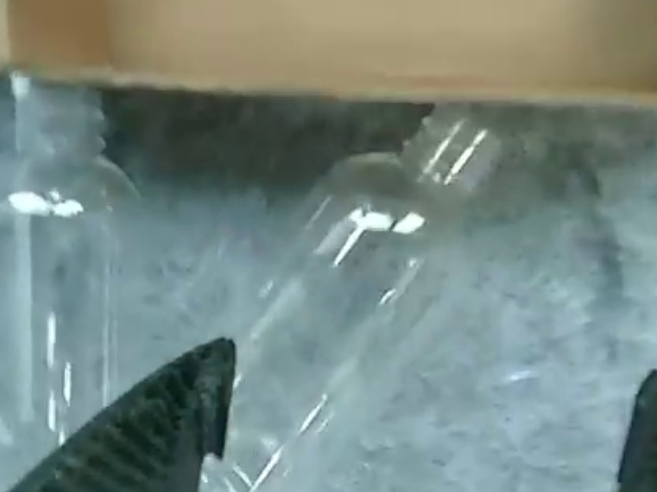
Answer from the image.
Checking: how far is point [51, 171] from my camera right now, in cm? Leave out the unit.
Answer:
16.3
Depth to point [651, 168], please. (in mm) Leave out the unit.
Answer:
166
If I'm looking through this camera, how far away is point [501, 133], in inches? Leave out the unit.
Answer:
6.7
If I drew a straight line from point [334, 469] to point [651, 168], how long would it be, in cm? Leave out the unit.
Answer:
10.7
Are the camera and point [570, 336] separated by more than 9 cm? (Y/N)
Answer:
Y
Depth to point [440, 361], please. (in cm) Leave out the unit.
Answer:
18.0
